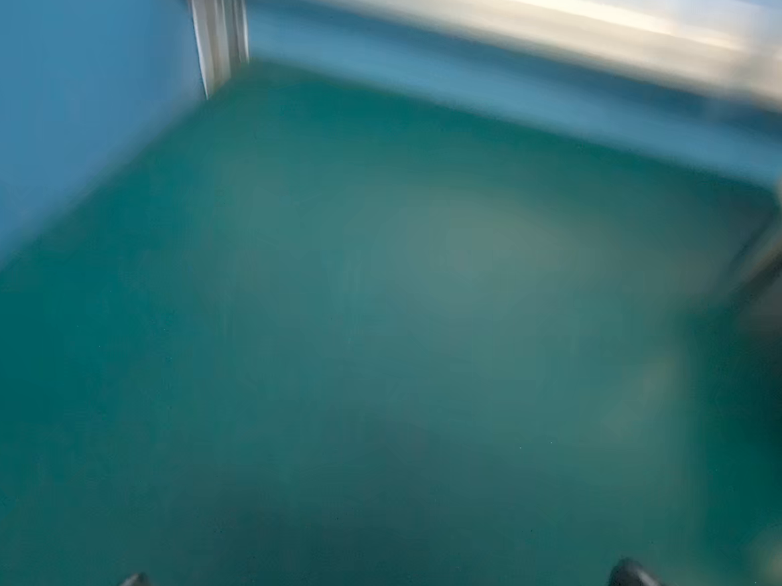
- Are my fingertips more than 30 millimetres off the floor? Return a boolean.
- True.
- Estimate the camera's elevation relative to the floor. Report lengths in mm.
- Approx. 170 millimetres.
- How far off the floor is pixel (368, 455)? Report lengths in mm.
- Approx. 0 millimetres.
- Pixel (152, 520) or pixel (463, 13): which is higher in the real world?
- Pixel (463, 13).
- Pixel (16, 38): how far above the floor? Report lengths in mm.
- Approx. 52 millimetres.
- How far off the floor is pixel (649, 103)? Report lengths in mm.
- Approx. 26 millimetres.
